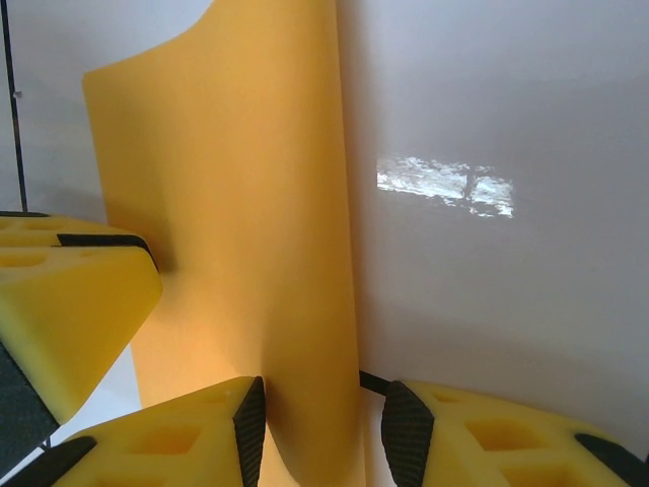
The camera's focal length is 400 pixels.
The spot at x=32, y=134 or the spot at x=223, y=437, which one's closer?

the spot at x=223, y=437

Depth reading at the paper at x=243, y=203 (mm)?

88 mm

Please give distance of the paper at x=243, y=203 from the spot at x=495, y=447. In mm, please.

68 mm

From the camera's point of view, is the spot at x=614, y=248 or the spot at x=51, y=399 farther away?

the spot at x=51, y=399

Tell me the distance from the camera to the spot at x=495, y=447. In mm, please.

70 mm

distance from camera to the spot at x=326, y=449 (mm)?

88 mm

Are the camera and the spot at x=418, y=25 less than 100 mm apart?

yes

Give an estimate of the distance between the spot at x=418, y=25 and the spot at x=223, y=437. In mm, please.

77 mm

